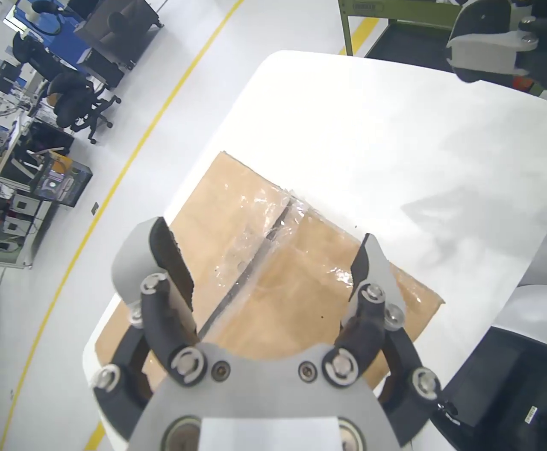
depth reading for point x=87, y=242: 1.822 m
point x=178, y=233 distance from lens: 0.233 m
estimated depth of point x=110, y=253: 1.615 m
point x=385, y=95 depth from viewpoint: 0.333 m
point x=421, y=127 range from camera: 0.296 m
